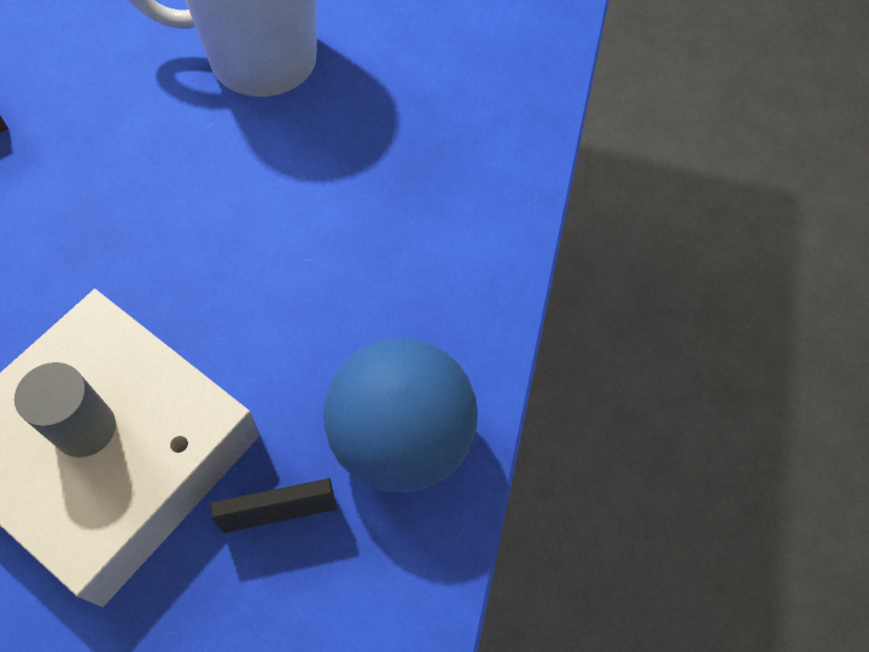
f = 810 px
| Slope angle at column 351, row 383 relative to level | 39° |
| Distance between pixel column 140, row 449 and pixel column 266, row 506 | 6 centimeters |
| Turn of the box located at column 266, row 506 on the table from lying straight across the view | 13° |
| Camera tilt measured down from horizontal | 64° |
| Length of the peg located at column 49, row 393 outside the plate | 4 centimeters |
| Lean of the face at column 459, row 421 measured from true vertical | 38° |
